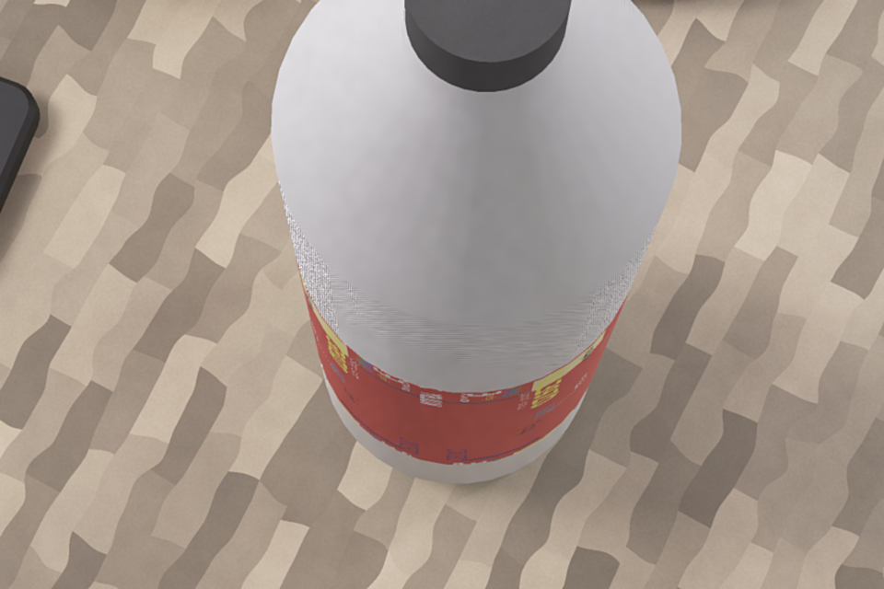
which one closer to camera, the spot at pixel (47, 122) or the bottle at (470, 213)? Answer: The bottle at (470, 213).
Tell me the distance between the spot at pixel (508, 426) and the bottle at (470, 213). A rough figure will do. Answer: About 17 cm.
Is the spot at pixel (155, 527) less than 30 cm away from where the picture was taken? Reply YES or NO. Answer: NO.
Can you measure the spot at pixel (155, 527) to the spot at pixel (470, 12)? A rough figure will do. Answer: About 33 cm.
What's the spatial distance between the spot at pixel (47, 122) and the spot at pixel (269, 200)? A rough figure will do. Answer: About 8 cm.
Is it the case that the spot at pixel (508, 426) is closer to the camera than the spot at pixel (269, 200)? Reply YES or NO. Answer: YES.
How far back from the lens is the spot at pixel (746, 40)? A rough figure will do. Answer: About 69 cm.
